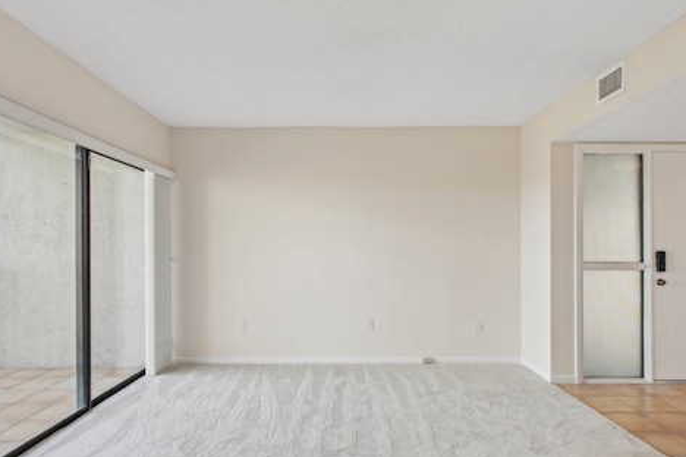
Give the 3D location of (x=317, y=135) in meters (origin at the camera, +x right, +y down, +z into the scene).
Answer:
(-0.28, -1.00, 5.05)

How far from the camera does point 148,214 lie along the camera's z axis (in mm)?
4573

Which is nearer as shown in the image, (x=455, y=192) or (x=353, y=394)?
(x=353, y=394)

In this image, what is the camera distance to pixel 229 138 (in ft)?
16.6

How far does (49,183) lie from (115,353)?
65.5 inches

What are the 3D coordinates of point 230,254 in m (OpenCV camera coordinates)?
(-1.22, 0.29, 4.98)

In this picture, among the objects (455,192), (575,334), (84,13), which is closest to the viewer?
(84,13)

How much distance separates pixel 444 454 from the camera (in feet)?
8.89

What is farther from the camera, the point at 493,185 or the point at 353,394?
the point at 493,185

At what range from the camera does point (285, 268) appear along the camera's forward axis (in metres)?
4.97

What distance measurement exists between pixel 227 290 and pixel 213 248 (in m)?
0.49

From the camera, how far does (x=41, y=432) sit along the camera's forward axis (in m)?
2.94

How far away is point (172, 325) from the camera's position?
493 centimetres

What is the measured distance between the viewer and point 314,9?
8.33ft

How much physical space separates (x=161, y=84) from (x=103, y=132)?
599 mm

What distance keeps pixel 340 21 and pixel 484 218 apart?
303cm

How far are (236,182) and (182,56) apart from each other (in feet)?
6.51

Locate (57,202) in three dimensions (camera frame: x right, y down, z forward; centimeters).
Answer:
(-229, -20, 368)

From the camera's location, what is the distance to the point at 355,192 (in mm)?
5028

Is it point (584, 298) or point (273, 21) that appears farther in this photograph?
point (584, 298)

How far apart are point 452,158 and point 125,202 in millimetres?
3401

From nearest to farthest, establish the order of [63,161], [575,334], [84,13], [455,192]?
[84,13]
[63,161]
[575,334]
[455,192]

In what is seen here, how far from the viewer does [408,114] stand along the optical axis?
455 cm
